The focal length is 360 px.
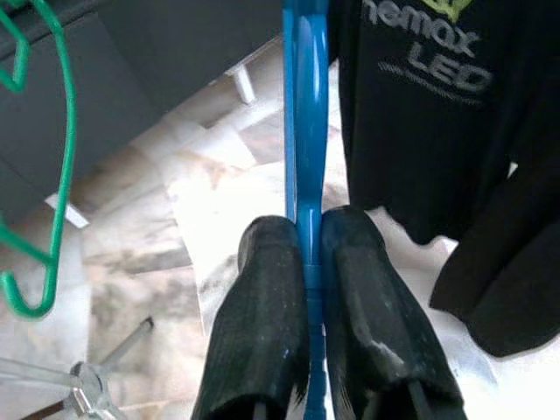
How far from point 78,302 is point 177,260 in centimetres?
30.8

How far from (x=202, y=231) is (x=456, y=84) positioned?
81.9 cm

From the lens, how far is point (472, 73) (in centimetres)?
38.6

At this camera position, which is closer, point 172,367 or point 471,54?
point 471,54

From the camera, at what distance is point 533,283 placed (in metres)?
0.378

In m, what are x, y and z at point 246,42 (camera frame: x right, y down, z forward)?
(-0.121, -0.530, 1.115)

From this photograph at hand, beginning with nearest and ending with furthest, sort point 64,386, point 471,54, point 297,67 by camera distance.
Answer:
point 297,67 < point 471,54 < point 64,386

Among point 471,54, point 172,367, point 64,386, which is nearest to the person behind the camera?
point 471,54

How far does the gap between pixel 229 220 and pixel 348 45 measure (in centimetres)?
67.4

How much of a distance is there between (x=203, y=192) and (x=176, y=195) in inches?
3.73

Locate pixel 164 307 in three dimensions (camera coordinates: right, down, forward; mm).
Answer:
(-319, 259, 944)

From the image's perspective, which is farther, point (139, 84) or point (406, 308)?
point (139, 84)

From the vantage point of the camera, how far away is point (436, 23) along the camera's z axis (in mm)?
385

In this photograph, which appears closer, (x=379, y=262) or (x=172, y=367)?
(x=379, y=262)

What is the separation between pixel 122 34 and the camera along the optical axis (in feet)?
2.827

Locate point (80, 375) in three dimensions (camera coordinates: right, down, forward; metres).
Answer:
(-0.310, 0.251, 0.536)

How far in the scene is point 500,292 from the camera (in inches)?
17.09

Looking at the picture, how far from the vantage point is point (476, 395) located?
0.698m

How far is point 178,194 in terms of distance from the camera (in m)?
1.171

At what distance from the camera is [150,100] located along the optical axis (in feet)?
3.267

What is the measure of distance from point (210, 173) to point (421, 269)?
0.723 metres

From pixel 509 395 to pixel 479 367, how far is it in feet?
0.217

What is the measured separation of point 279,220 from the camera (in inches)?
3.45
